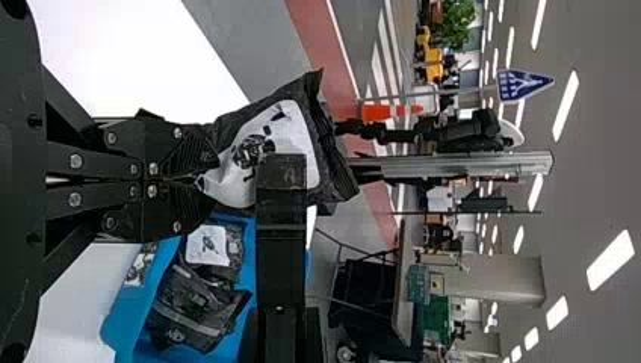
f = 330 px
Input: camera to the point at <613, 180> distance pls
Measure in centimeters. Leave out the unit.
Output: 340
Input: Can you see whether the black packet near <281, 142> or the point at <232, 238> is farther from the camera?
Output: point at <232, 238>
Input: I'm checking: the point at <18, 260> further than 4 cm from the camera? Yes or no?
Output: yes
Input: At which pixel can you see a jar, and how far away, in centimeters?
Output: not visible
